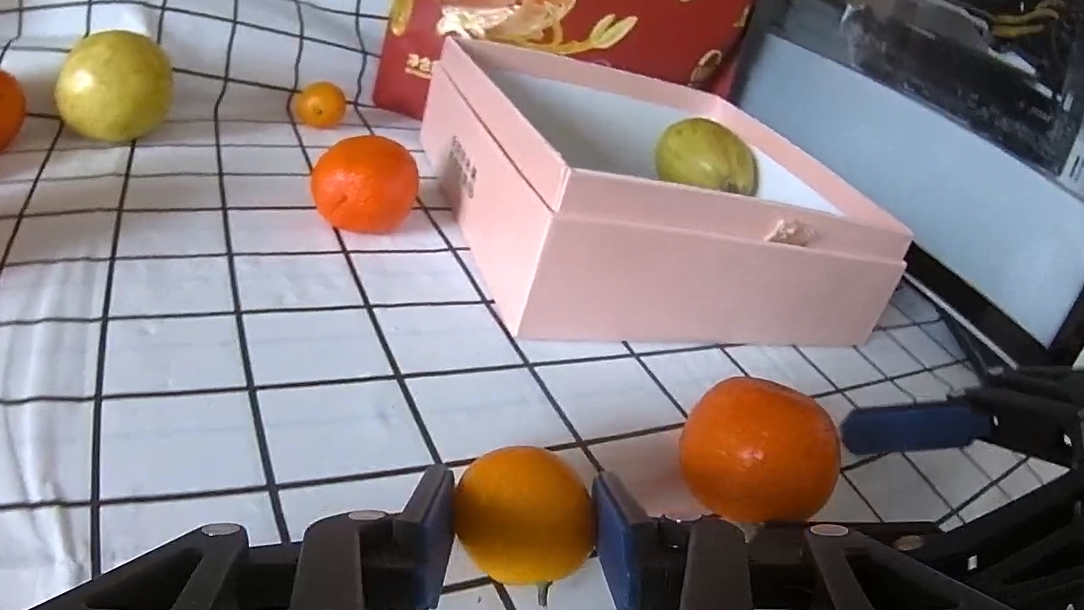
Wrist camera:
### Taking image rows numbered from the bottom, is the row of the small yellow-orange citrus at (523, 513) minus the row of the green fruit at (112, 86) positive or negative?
negative

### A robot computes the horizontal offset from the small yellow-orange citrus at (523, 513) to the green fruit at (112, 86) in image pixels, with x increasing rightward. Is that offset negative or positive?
negative

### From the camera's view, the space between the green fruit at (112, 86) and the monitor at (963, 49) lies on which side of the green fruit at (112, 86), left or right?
right

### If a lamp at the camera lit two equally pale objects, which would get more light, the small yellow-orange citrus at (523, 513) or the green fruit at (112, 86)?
the small yellow-orange citrus

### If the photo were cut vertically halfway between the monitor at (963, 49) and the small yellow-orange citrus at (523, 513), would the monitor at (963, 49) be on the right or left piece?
right

